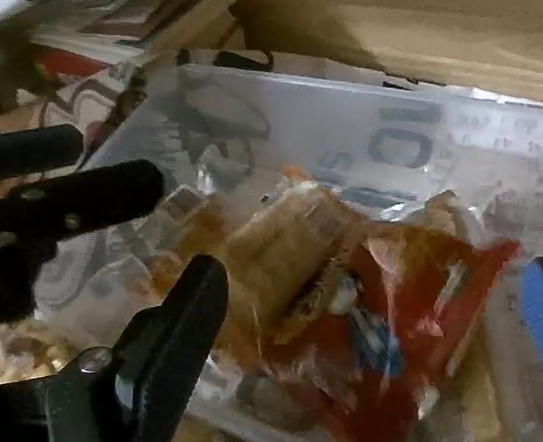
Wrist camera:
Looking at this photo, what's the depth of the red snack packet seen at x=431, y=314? 14.2 cm
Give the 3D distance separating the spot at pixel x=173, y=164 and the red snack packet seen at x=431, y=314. 18.5 cm
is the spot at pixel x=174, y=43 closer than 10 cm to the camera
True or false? False
